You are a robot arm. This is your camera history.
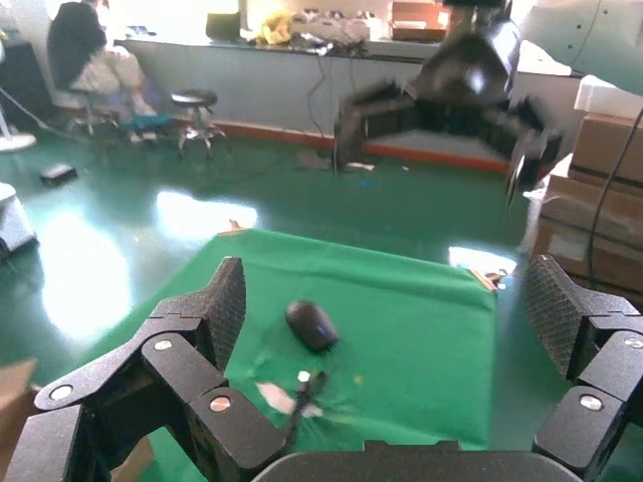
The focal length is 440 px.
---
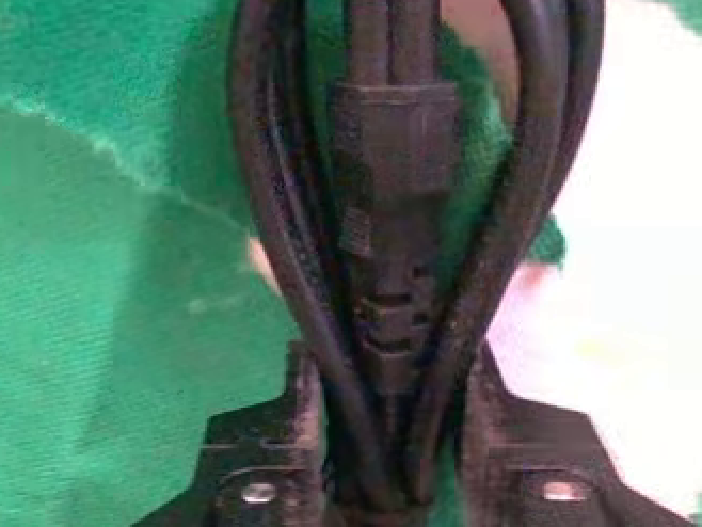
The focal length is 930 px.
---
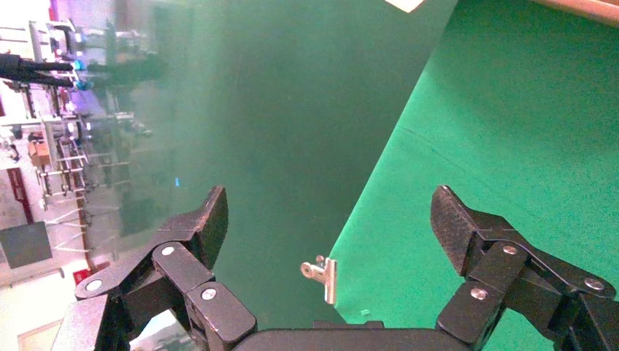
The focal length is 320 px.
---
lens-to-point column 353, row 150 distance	40.8 cm
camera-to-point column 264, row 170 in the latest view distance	56.7 cm
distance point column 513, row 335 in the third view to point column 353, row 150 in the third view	25.8 cm
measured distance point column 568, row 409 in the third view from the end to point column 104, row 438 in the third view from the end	9.8 cm
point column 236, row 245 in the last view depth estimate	71.5 cm
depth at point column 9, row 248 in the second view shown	19.0 cm
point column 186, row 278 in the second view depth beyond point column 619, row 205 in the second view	2.6 cm
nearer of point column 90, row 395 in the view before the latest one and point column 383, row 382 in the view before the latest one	point column 383, row 382 in the view before the latest one
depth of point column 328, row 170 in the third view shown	44.9 cm
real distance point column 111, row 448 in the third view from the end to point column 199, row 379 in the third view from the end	2.8 cm
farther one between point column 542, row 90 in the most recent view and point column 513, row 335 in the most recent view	point column 513, row 335 in the most recent view
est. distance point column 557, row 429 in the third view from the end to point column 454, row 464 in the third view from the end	2.1 cm
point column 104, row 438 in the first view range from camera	10.0 cm
